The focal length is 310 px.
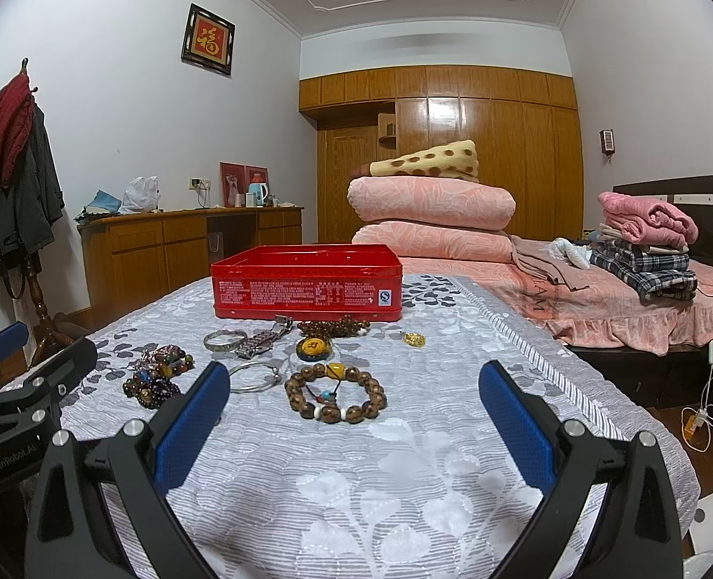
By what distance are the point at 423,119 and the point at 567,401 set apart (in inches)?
144.38

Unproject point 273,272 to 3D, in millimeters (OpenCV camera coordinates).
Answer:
(-100, -21, 358)

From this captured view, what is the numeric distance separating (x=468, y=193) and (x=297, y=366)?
0.99 metres

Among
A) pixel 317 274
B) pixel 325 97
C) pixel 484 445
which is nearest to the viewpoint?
pixel 484 445

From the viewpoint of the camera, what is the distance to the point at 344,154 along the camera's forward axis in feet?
13.23

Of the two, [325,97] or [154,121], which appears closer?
[154,121]

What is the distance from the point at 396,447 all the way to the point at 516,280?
85.7 cm

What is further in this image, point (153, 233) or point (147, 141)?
point (147, 141)

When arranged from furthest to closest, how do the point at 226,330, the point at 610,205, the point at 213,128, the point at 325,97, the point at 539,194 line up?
1. the point at 325,97
2. the point at 539,194
3. the point at 213,128
4. the point at 610,205
5. the point at 226,330

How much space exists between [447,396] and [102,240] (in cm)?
179.0

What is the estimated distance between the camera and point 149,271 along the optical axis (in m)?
1.47

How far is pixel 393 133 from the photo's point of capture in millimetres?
3424

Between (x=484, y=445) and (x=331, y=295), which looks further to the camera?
(x=331, y=295)

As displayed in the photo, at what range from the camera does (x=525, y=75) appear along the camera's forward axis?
258.1cm

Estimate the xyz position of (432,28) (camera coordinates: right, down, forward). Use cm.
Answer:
(99.7, -335.3, 276.5)

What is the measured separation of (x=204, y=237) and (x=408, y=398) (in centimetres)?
202.0

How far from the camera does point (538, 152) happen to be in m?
2.81

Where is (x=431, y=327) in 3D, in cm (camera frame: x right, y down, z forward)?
(8.8, 4.5, 34.9)

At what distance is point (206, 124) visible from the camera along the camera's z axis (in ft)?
7.18

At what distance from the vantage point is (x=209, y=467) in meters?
0.13

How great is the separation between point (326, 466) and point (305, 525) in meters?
0.04

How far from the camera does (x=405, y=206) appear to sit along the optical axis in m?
1.09

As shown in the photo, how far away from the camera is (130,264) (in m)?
1.34
